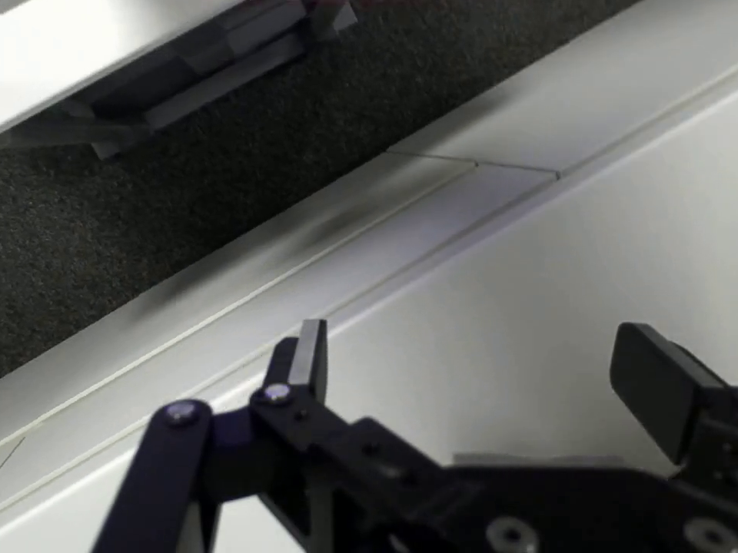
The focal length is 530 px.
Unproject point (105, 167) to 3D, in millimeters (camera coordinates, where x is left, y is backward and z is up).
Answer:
(574, -1143, 239)

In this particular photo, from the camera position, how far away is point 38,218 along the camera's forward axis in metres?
1.147

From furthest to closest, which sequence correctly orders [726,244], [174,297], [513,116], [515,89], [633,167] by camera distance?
[515,89], [174,297], [513,116], [726,244], [633,167]

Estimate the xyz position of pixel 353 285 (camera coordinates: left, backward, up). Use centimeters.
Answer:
(1.3, -44.6, -0.8)

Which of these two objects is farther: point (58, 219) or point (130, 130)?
point (58, 219)

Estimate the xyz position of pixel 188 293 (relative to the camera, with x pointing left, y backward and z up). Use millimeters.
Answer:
(282, -822, -27)

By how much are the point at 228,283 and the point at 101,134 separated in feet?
1.120

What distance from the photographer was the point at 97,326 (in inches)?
40.61

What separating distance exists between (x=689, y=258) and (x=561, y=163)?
0.409 ft

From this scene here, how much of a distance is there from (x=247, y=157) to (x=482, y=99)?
53.1 cm

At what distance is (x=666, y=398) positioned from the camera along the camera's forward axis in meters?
0.131

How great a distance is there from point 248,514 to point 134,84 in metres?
0.784

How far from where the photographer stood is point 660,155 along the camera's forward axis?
0.390m

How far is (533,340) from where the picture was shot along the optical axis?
41.3 centimetres

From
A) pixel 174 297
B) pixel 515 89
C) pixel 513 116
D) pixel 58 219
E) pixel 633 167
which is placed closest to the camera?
pixel 633 167

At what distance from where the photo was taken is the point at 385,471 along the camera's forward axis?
8.6cm

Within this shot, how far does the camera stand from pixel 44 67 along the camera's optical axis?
0.440 metres

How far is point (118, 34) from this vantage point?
44.4cm

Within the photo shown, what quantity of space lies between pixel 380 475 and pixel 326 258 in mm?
498

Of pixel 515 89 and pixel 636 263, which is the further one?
pixel 515 89

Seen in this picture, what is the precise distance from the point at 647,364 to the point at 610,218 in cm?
28.5

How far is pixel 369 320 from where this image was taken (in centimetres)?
38.4

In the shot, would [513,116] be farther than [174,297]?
No
